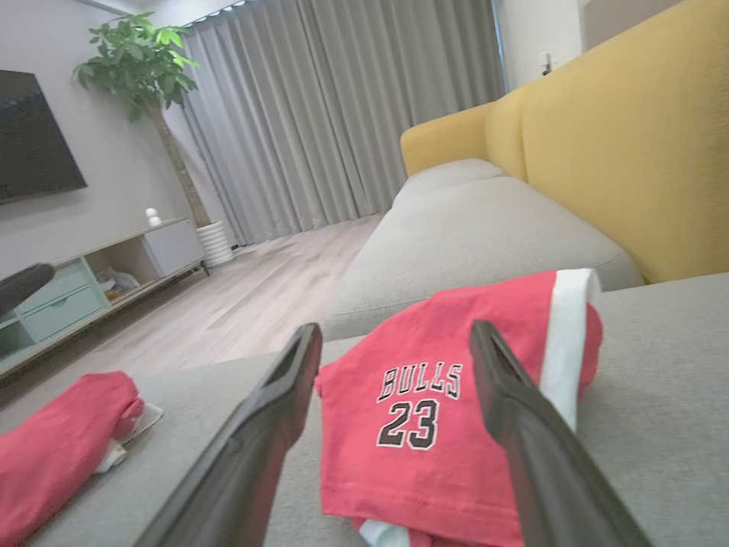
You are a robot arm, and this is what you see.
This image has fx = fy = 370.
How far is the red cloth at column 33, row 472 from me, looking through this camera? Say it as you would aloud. Thirty centimetres
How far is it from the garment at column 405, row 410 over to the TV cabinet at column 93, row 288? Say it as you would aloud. Two hundred forty-seven centimetres
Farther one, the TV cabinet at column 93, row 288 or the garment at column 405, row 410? The TV cabinet
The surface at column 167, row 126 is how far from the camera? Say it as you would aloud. Three hundred twenty-seven centimetres
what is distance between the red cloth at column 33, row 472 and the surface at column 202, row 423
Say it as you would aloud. Thirteen centimetres
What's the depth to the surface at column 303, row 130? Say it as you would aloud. Three hundred sixty-six centimetres
